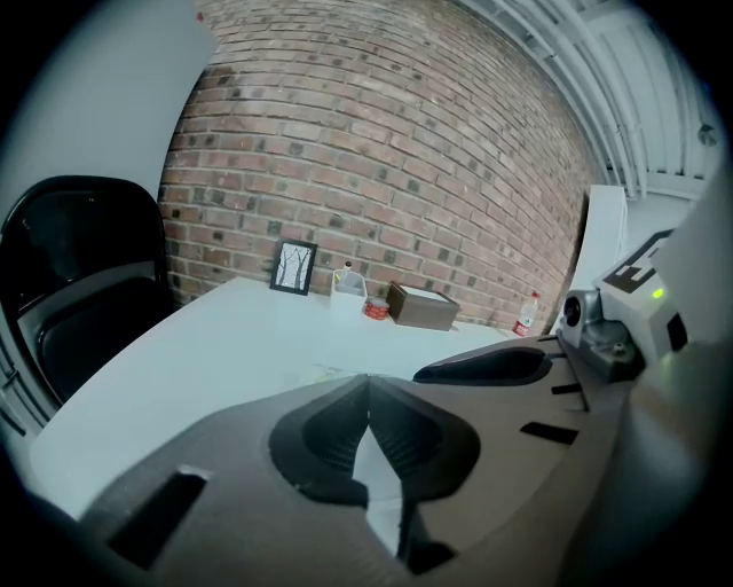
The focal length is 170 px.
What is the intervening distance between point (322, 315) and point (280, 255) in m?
0.217

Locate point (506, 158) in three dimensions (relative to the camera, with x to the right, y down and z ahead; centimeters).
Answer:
(57.0, -54.0, 48.3)

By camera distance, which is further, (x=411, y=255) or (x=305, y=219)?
(x=411, y=255)

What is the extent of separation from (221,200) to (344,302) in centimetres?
47.6

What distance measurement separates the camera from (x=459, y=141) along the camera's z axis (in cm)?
44.2

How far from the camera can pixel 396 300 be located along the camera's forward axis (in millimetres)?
502

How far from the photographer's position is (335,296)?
42.6cm

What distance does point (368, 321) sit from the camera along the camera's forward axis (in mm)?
450

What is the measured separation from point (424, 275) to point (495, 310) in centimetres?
46.5

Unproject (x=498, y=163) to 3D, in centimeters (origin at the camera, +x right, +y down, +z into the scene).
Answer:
(51.8, -50.2, 48.6)

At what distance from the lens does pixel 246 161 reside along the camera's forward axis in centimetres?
36.4

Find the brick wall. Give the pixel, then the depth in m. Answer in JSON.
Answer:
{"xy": [379, 139], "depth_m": 0.411}

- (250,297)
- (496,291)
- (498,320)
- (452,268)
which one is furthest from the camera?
(498,320)

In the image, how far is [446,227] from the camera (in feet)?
1.773

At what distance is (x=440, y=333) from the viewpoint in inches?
19.87

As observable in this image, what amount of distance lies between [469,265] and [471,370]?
61.1 cm

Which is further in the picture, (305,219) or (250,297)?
(305,219)

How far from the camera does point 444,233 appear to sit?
546 millimetres
